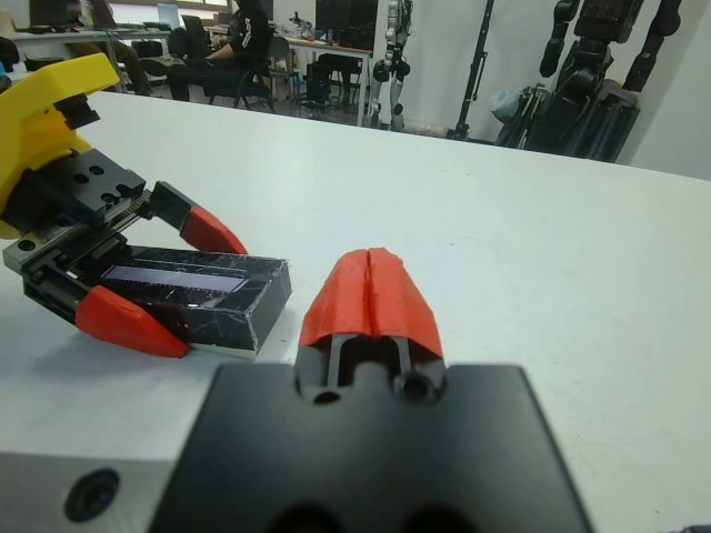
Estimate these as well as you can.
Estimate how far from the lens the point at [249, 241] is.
Around 0.230 m.

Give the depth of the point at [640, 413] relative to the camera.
Around 0.153 m.

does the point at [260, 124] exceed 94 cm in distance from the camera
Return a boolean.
False

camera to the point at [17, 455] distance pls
Around 0.113 m.

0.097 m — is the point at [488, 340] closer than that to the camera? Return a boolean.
False

